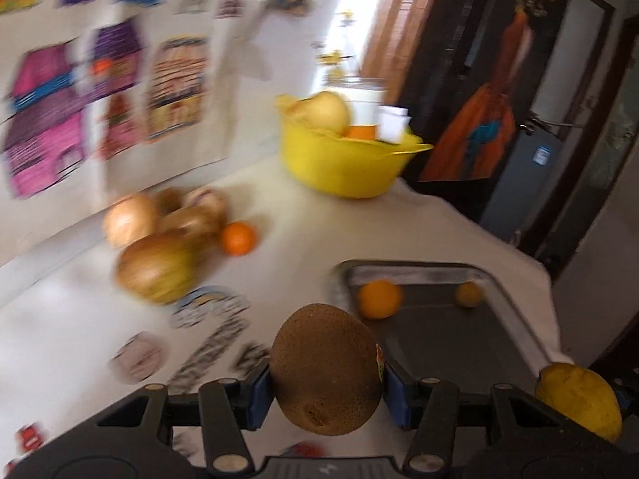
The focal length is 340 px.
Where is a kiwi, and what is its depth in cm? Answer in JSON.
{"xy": [326, 373], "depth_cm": 11.8}
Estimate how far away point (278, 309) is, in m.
0.267
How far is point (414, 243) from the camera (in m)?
0.409
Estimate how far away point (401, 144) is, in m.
0.454
